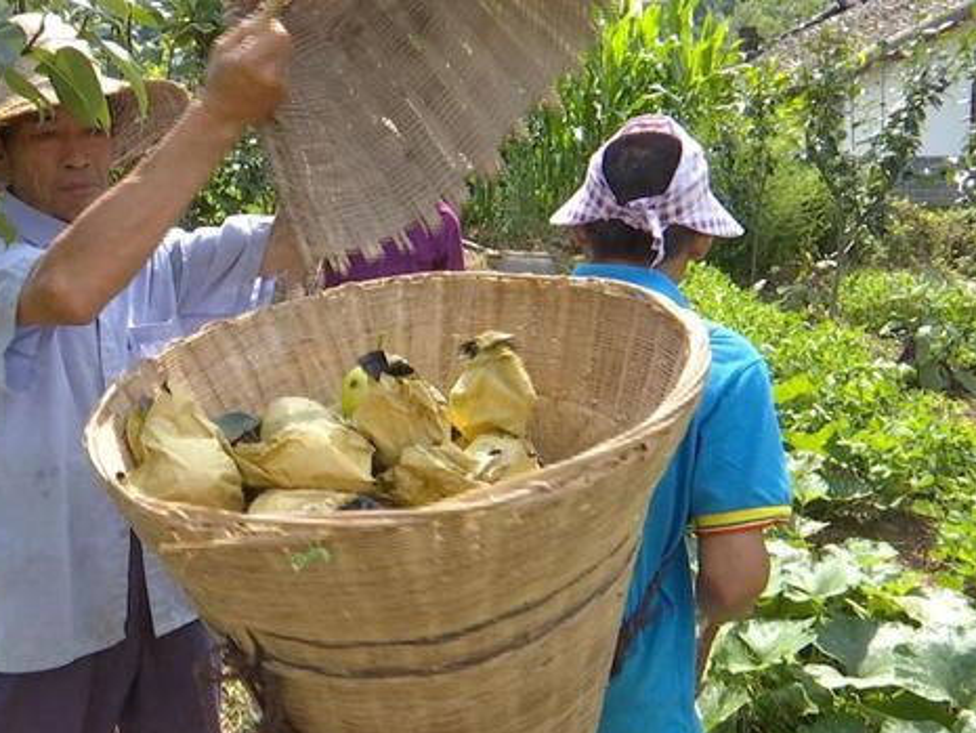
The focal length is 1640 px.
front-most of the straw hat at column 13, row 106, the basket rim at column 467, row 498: The basket rim.
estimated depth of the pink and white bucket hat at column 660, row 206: 2.14 metres.
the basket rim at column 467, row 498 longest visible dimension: 0.58 metres.
